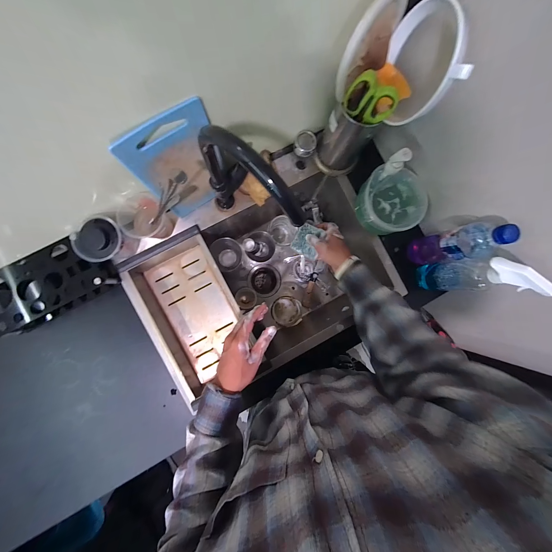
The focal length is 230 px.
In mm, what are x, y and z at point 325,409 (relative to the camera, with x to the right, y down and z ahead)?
(71, 189, 332)

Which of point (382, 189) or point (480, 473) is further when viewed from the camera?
point (382, 189)

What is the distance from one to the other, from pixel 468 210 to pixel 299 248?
373 millimetres

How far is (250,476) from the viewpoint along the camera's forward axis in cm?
27.7

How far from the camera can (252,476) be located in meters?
0.275

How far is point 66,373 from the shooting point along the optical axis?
0.570 meters

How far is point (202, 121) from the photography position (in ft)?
1.189

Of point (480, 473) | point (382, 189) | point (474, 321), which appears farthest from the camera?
point (474, 321)

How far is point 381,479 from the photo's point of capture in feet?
0.668

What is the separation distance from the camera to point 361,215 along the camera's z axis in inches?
22.16

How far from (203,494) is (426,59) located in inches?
30.65

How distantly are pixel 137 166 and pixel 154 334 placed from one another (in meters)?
0.358

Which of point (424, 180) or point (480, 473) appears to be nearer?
point (480, 473)

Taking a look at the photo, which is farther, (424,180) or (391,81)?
(424,180)

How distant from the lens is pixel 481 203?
0.482m

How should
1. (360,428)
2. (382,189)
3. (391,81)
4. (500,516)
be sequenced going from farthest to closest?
(382,189) → (391,81) → (360,428) → (500,516)

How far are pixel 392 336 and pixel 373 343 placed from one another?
0.155 ft

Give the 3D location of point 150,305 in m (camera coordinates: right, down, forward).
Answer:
(-0.306, 0.071, 0.569)

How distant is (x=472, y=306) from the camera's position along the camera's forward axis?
0.671m

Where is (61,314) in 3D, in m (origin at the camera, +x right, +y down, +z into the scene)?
(-0.496, 0.089, 0.540)

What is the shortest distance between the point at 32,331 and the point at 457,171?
3.205 feet

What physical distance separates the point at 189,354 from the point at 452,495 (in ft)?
1.797

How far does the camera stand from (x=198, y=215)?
22.80 inches
